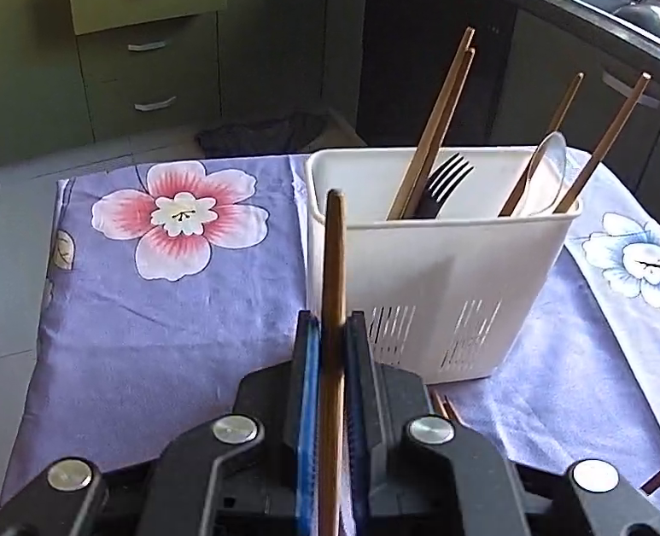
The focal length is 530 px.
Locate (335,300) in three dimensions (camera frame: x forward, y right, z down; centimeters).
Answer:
(12.4, 0.1, 0.8)

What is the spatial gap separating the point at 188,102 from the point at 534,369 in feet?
5.333

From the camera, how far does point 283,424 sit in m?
0.087

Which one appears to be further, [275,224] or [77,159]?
[77,159]

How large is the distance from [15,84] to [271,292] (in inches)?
57.53

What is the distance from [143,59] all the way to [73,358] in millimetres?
1434

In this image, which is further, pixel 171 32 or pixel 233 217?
pixel 171 32

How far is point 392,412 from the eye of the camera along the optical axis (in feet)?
0.290

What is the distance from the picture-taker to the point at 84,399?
0.328 metres

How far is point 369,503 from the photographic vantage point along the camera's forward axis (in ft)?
0.231

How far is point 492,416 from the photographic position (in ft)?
1.112

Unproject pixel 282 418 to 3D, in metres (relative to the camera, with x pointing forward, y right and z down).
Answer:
(0.089, -0.008, 0.026)

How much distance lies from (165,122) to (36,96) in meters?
0.472

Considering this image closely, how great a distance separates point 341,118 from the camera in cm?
187.7

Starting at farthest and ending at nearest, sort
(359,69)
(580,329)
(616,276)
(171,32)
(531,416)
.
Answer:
(359,69) → (171,32) → (616,276) → (580,329) → (531,416)

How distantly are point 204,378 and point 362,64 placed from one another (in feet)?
4.683

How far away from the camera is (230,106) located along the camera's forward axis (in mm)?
1798

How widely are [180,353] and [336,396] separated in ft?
0.878

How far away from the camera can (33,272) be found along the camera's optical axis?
4.408 feet

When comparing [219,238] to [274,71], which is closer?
[219,238]

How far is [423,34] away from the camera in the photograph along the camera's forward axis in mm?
1249

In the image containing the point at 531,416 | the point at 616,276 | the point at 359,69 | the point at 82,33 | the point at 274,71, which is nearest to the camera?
the point at 531,416

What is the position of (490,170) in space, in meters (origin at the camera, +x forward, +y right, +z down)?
(0.292, 0.094, -0.055)
